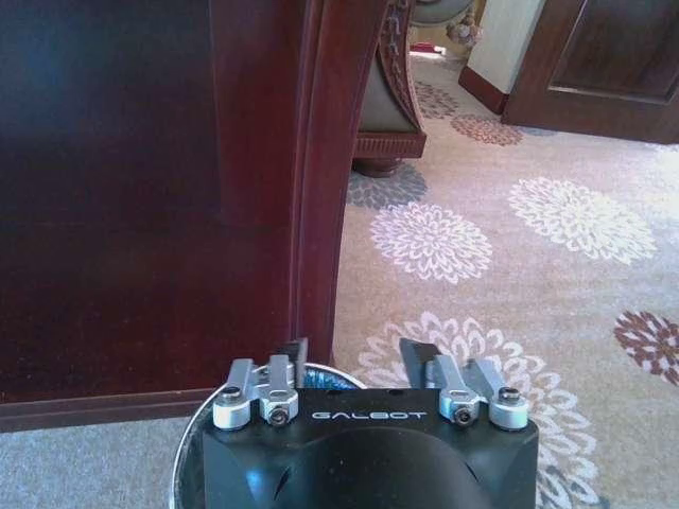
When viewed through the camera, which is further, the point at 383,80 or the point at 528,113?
the point at 528,113

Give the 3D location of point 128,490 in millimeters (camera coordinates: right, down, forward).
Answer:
(-279, 315, 555)

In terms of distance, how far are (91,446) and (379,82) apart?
1.006 meters

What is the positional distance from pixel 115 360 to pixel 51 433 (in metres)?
0.144

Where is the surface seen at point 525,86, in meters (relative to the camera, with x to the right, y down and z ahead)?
(0.803, -0.722, 1.737)

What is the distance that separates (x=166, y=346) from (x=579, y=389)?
73.6 cm

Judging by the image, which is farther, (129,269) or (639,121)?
(639,121)

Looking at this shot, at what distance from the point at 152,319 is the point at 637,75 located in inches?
81.62

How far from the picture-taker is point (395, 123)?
1.170 metres

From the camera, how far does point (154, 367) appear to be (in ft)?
2.014

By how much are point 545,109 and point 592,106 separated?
0.639ft

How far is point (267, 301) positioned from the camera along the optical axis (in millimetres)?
657

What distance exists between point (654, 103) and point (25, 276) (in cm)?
226.3

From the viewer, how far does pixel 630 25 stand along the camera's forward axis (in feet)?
5.179

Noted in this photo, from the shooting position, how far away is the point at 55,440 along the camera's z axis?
23.53 inches

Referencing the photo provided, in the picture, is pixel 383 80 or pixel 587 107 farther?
pixel 587 107

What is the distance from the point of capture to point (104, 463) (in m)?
0.579

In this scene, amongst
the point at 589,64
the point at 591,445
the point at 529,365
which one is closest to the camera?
the point at 591,445

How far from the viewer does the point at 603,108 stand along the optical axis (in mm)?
1779

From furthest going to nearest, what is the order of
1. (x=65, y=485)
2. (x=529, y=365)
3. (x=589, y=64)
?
(x=589, y=64) → (x=529, y=365) → (x=65, y=485)

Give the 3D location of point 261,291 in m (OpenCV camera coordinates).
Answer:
(-0.116, 0.053, 0.653)

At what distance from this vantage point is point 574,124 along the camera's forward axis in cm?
182.0

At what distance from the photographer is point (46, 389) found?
58.4 cm
